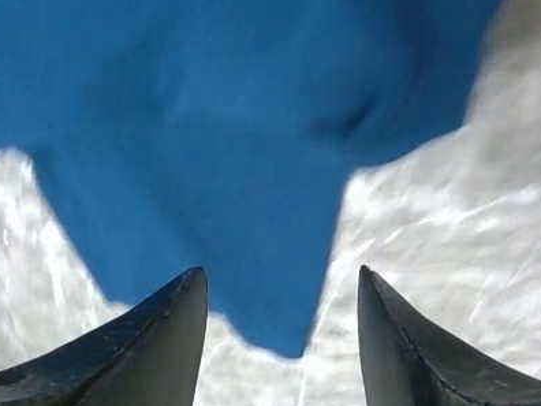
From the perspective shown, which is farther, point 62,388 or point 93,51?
point 93,51

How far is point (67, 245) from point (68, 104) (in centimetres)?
13.7

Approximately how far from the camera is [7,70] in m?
0.22

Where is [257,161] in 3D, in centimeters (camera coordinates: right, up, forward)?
(-0.5, 1.8, 23.9)

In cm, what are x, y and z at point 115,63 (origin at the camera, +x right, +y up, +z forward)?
(-6.0, 5.4, 21.1)

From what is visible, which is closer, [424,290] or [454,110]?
[454,110]

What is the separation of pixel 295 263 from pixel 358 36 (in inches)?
4.93

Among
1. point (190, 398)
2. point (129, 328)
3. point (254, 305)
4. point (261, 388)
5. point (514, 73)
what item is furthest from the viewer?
point (261, 388)

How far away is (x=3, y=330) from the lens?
439mm

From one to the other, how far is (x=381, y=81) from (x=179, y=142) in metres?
0.10

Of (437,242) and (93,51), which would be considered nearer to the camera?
(93,51)

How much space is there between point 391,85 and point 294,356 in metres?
0.18

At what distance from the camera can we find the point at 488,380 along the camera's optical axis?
0.234 ft

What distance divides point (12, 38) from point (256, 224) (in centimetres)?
12.9

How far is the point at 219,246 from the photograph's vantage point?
0.28 m

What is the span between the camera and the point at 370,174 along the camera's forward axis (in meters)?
0.23

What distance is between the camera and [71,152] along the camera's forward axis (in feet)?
0.87

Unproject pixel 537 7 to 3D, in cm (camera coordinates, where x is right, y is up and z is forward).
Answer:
(8.6, 6.3, 16.8)

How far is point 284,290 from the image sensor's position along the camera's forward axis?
28.2 centimetres

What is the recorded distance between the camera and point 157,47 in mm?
205

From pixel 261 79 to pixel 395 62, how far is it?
4.9 cm

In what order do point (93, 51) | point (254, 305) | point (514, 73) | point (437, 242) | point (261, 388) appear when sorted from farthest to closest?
point (261, 388), point (254, 305), point (437, 242), point (93, 51), point (514, 73)

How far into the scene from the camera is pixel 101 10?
19.8 centimetres
